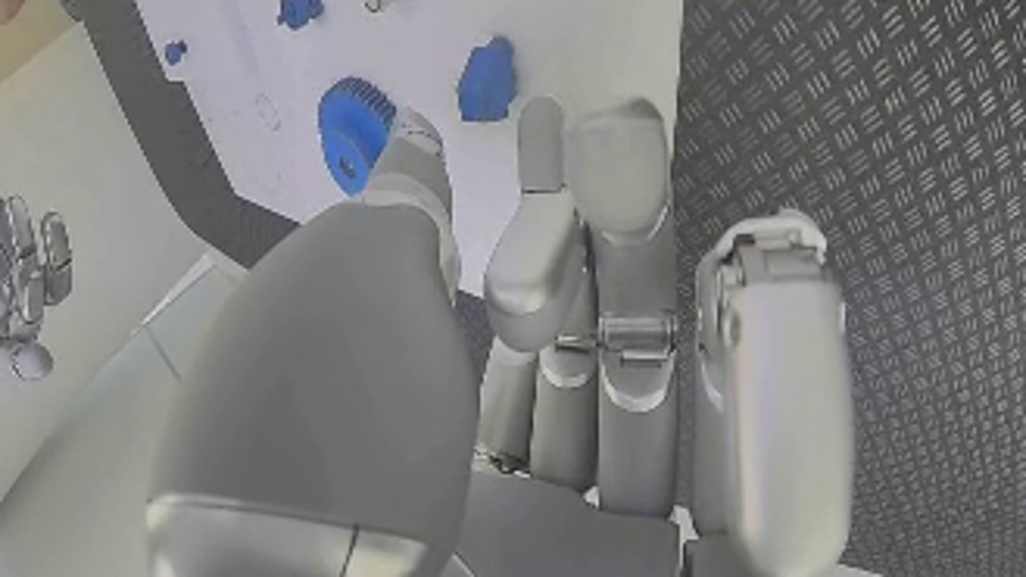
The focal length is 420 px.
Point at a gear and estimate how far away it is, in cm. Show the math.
Location: (350, 129)
Edge pixels: (328, 171), (371, 84)
Span in the image = sqrt((371 - 328)**2 + (171 - 84)**2) = 97 px
Actual span ~ 4.6 cm
Depth = focal length * actual span / span in the image = 420 * 4.6 / 97 = 19.9 cm
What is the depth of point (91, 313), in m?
1.174
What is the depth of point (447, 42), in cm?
15.2
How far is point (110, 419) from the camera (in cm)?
115.8
